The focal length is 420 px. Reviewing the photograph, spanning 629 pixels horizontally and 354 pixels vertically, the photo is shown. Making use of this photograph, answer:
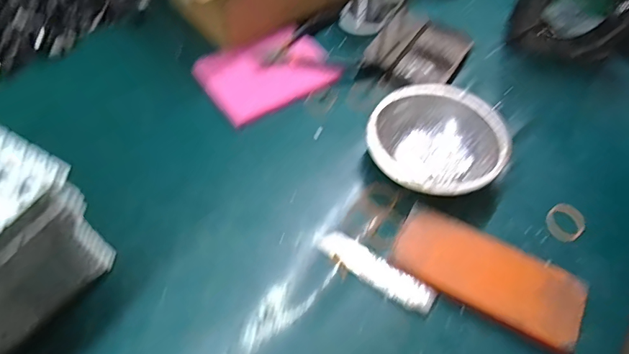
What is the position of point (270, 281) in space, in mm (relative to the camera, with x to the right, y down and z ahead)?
(-37, 88, 356)

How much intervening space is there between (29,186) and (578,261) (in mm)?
424

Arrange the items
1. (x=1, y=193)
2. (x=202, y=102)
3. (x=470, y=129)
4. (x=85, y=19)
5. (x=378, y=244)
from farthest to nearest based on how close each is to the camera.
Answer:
(x=85, y=19) → (x=202, y=102) → (x=470, y=129) → (x=378, y=244) → (x=1, y=193)

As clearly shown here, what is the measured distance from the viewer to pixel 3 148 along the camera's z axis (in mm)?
266

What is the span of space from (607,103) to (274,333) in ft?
1.45

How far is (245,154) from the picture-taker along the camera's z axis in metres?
0.44

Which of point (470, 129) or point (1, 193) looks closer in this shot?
point (1, 193)

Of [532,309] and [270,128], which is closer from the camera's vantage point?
[532,309]

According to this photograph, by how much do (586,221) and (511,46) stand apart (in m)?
0.24

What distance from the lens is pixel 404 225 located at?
37.2cm

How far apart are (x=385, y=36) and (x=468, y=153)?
172mm

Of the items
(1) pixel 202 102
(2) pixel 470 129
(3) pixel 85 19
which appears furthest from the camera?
(3) pixel 85 19

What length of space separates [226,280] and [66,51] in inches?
14.36

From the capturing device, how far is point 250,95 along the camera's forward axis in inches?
18.82

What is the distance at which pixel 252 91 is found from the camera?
1.577ft

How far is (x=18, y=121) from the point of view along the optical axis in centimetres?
42.8

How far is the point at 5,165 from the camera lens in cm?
25.9

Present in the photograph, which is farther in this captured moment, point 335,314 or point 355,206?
point 355,206

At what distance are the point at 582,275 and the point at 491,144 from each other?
13.8cm

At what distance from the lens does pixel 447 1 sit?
594mm

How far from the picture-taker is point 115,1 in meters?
0.56

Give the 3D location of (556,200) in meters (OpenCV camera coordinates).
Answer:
(0.232, 0.022, 0.406)

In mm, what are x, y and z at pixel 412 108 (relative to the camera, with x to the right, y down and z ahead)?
(102, -71, 439)
